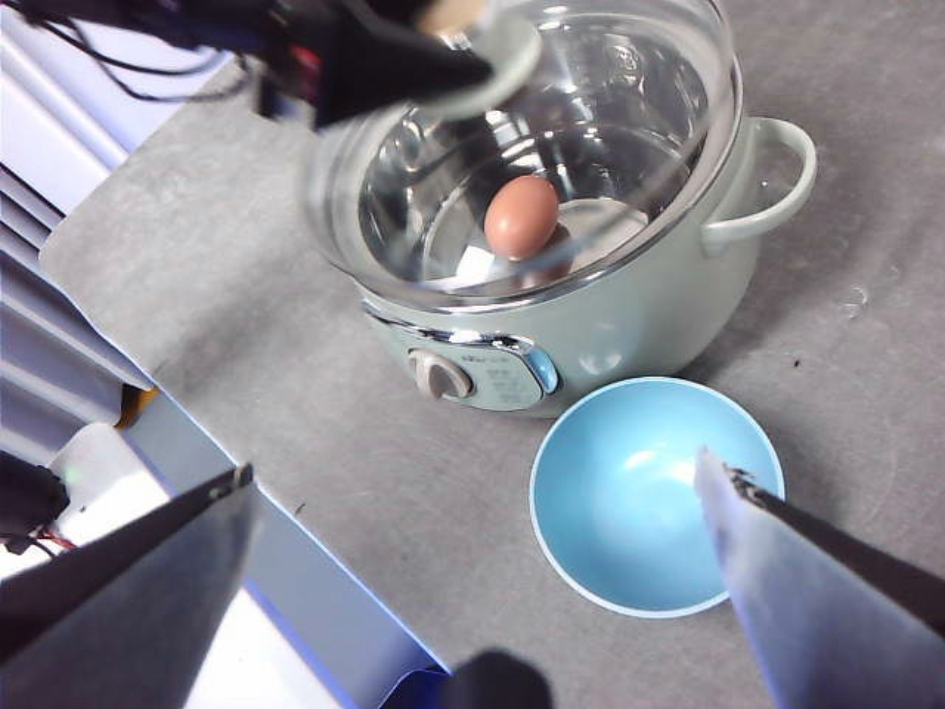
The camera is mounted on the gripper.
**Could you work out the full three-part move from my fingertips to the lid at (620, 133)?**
Head 9.1 cm to the right, 4.8 cm up and 34.7 cm forward.

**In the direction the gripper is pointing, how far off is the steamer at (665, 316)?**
The steamer at (665, 316) is 20.6 cm ahead.

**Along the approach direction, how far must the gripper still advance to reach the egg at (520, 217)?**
28.8 cm or so.

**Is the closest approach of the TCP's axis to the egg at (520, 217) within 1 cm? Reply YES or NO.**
NO

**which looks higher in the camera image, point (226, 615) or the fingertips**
The fingertips are higher in the camera image.

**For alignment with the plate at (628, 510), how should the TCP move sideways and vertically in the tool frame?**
Move 8.0 cm to the right and 14.3 cm down to align with the plate at (628, 510).

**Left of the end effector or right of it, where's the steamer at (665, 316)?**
The answer is right.

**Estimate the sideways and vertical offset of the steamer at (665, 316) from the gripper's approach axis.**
In the gripper's own frame, pointing the fingers straight at the steamer at (665, 316) calls for a shift of 9.2 cm to the right and 3.3 cm down.

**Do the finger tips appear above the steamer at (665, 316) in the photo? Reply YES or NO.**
NO.

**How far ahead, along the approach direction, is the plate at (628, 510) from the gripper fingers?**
Close to 19.7 cm.

